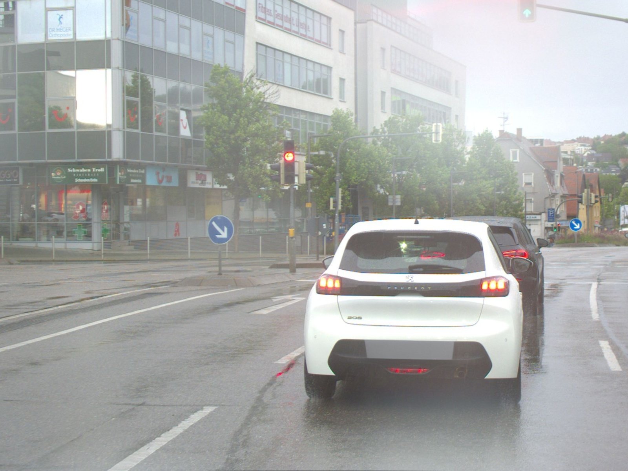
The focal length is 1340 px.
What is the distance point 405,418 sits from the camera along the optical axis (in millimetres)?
9828

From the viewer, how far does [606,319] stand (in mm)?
18789

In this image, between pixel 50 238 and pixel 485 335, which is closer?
pixel 485 335

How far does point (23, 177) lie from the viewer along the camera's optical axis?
66.3 metres

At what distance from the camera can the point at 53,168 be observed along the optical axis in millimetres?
67834

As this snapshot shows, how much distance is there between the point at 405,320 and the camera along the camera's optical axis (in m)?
9.91

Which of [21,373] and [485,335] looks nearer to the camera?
[485,335]

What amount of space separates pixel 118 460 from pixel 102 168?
57165 millimetres

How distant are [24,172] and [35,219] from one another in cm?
282

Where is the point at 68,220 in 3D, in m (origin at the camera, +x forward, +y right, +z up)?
(66.69, -12.17, 0.73)

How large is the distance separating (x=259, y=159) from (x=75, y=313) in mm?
49829

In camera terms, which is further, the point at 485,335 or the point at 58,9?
the point at 58,9

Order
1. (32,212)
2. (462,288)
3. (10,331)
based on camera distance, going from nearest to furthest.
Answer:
(462,288) < (10,331) < (32,212)

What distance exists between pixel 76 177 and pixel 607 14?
37013 millimetres

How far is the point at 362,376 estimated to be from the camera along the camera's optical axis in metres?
9.92

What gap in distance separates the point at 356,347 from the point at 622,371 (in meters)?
3.85

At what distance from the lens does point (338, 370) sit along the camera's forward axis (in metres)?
9.94

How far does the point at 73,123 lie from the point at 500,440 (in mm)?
71841

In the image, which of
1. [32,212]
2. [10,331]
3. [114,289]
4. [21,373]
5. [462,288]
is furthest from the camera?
[32,212]

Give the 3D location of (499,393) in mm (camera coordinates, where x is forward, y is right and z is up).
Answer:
(9835, 1359, -1143)

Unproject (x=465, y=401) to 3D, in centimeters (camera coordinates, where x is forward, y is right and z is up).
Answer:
(1044, 118, -128)

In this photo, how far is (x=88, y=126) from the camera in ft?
211

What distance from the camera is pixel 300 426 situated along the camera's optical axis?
32.5 ft
